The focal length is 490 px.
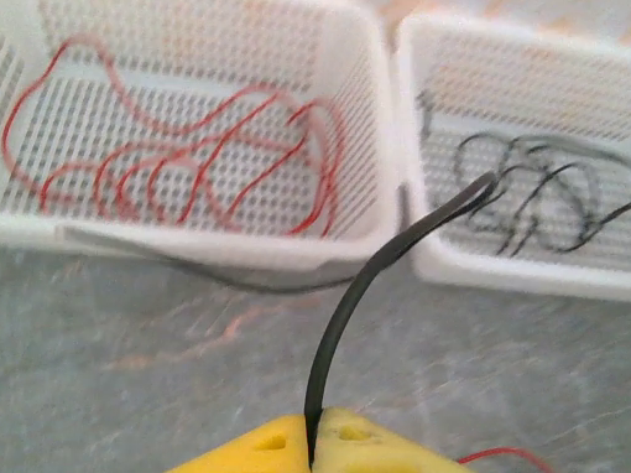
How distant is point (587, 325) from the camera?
0.441 metres

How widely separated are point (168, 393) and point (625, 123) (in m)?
0.542

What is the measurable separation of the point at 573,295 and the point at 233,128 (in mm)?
356

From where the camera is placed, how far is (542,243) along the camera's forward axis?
0.470 meters

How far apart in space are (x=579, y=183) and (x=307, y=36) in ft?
1.061

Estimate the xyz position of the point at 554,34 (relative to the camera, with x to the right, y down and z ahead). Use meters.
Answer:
(0.230, -0.194, 0.473)

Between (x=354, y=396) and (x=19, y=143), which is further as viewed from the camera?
(x=19, y=143)

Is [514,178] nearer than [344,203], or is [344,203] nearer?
[344,203]

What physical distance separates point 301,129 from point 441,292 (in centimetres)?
20.8

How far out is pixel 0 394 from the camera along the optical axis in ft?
1.075

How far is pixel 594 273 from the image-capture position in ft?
1.108

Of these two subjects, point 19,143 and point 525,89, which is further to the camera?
point 525,89

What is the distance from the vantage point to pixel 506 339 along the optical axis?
0.419 meters

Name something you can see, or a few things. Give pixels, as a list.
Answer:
- black cable (350, 294)
- red cables (329, 181)

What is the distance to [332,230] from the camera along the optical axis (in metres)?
0.402

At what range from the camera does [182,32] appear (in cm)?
45.5

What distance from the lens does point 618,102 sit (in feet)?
1.702

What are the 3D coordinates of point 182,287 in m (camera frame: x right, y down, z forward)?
(-0.107, 0.041, 0.389)
